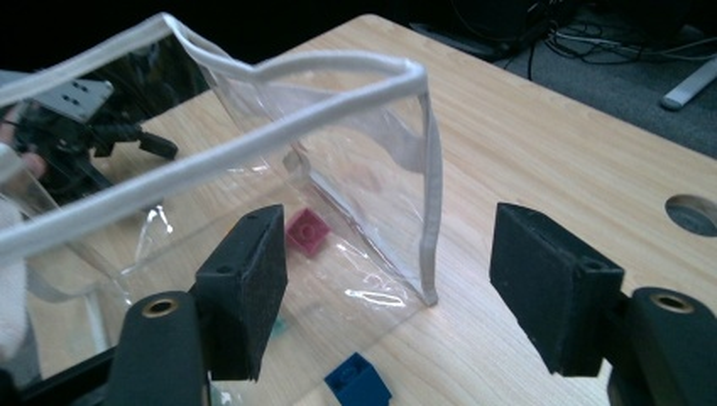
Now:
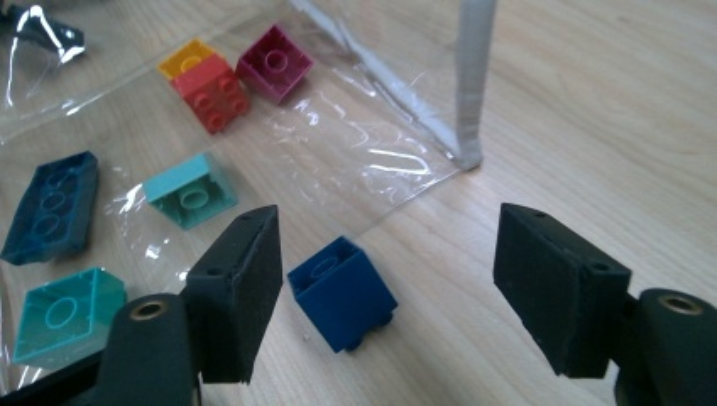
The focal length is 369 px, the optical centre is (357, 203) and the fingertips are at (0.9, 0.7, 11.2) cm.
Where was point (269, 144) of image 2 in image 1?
[302, 284]
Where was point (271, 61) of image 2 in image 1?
[304, 232]
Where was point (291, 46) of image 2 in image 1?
[318, 221]
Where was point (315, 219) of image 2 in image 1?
[337, 339]
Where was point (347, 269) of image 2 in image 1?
[364, 377]
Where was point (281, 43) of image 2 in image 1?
[311, 219]
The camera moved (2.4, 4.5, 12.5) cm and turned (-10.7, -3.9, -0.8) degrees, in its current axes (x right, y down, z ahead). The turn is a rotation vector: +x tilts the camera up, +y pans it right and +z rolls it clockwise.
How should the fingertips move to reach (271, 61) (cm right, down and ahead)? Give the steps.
Same point in image 1: (304, 232)
Lens distortion: small
Corrected for the turn = (304, 232) rotated by (10.7, 3.9, 0.8) degrees = (329, 162)
Shift in y = 162 - 61 = 101 px
Pixels from centre = 162 - 203 = -41 px
Depth = (focal length * move down - pixels from centre * move ahead) / shift = (369 * 4.5 - (-41) * 12.5) / 101 = (1660.5 - (-512.5)) / 101 = 2173 / 101 = 21.5 cm
Right of the camera = (x - centre x) * depth / focal length = (271 - 357) * 21.5 / 369 = -5.0 cm
Down from the camera = (y - centre y) * depth / focal length = (61 - 203) * 21.5 / 369 = -8.3 cm
Offset = (right, down, depth) - fingertips = (-5.0, -8.3, 21.5) - (0.9, 0.7, 11.2) = (-5.9, -9.0, 10.3) cm
Between the fingers? no
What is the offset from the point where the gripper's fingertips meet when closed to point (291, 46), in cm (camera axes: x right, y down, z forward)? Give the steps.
Same point in image 1: (318, 221)
Lens distortion: small
Corrected for the turn = (318, 221) rotated by (10.7, 3.9, 0.8) degrees = (343, 151)
Shift in y = 151 - 46 = 105 px
Pixels from centre = 151 - 203 = -52 px
Depth = (focal length * move down - pixels from centre * move ahead) / shift = (369 * 4.5 - (-52) * 12.5) / 105 = (1660.5 - (-650)) / 105 = 2310.5 / 105 = 22.0 cm
Right of the camera = (x - centre x) * depth / focal length = (291 - 357) * 22.0 / 369 = -3.9 cm
Down from the camera = (y - centre y) * depth / focal length = (46 - 203) * 22.0 / 369 = -9.4 cm
Offset = (right, down, depth) - fingertips = (-3.9, -9.4, 22.0) - (0.9, 0.7, 11.2) = (-4.8, -10.1, 10.8) cm
Between the fingers? no
